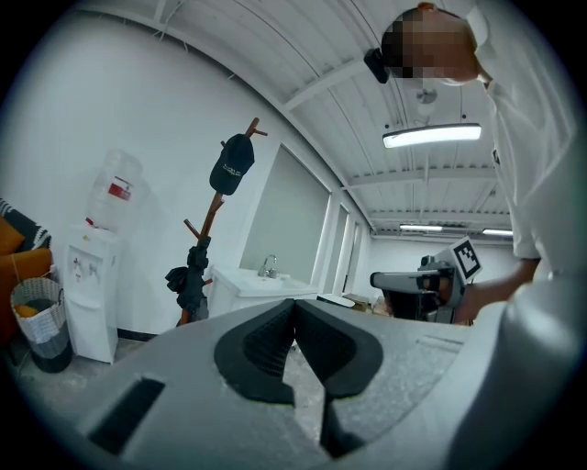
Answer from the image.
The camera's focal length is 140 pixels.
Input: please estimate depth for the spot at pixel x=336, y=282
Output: About 300 centimetres.
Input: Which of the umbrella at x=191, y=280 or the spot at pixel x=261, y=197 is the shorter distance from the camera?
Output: Going with the umbrella at x=191, y=280.
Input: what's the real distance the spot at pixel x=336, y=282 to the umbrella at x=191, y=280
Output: Close to 308 centimetres.
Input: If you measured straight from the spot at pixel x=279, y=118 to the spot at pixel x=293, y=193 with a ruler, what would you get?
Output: I get 107 centimetres.
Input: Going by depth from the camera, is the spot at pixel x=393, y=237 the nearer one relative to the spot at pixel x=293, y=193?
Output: No.
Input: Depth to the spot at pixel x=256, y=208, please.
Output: Close to 140 centimetres.
